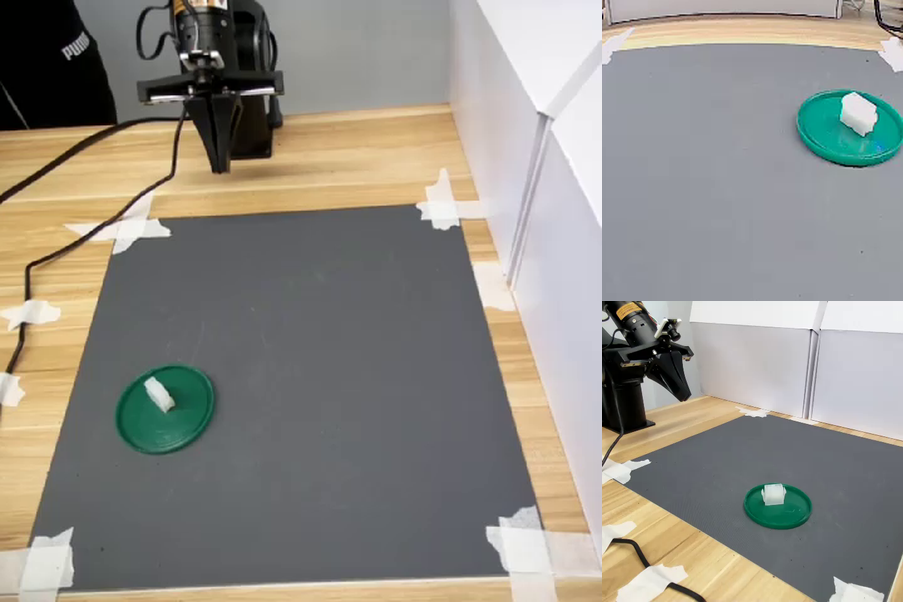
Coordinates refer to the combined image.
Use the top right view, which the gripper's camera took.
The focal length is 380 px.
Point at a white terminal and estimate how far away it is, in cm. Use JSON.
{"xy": [857, 113], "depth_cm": 27.5}
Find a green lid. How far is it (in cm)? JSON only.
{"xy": [827, 136], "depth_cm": 28.0}
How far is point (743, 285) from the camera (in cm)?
19.6
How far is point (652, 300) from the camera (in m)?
0.185
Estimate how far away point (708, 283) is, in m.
0.196
